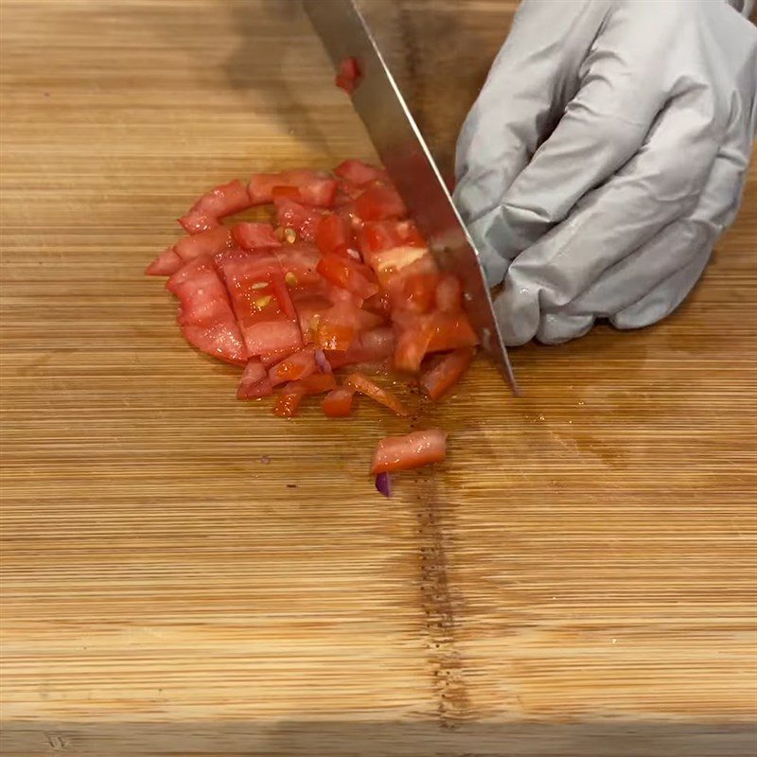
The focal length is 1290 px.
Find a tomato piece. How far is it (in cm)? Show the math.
Pixel: (207, 311)
Endpoints: (185, 265), (233, 362)
Size in the image = √((233 - 185)² + (362 - 265)²) = 108 px
Physical size ≈ 3.2 cm
Depth = focal length · physical size / size in the image = 1290 · 3.2 / 108 = 38.2 cm
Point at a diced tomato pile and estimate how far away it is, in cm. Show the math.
Pixel: (322, 296)
Endpoints: (188, 211), (452, 384)
Size in the image = √((452 - 188)² + (384 - 211)²) = 316 px
Physical size ≈ 9.4 cm
Depth = focal length · physical size / size in the image = 1290 · 9.4 / 316 = 38.4 cm
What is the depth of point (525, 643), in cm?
33.7
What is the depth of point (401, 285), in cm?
38.5
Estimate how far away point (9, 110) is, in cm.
43.2
